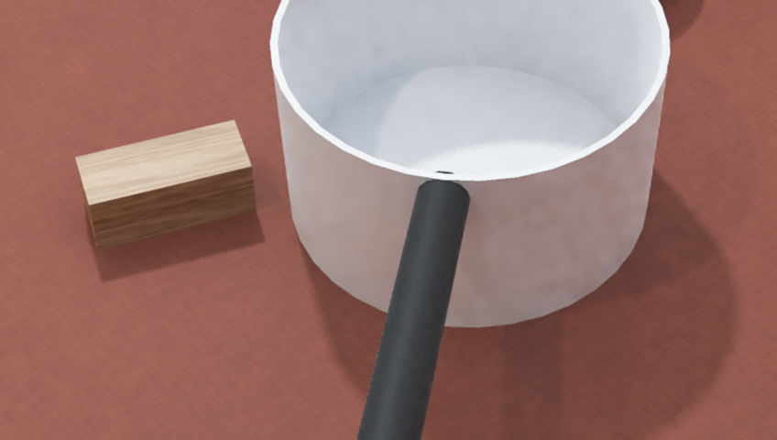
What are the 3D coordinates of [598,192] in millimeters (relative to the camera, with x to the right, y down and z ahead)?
(87, -12, 810)

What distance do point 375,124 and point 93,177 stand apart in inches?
5.50

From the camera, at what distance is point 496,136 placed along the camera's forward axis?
92.2 centimetres

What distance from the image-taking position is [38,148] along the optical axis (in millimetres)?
930

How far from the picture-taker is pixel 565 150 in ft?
3.001

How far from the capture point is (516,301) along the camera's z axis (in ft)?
2.752

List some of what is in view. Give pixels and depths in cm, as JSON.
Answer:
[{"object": "block", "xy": [166, 183], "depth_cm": 87.1}]

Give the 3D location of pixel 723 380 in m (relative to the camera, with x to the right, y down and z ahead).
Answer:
(0.141, 0.068, 0.826)

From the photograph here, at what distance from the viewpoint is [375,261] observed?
0.833m

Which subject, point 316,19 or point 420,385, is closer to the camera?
point 420,385

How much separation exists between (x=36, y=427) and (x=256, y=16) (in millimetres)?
267

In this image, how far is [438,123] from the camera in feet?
3.048

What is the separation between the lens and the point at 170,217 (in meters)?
0.885

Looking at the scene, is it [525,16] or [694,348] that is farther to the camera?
[525,16]

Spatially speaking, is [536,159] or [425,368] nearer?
[425,368]

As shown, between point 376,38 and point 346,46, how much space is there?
0.059ft

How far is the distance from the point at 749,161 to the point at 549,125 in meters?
0.095

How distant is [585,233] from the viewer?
0.825 metres
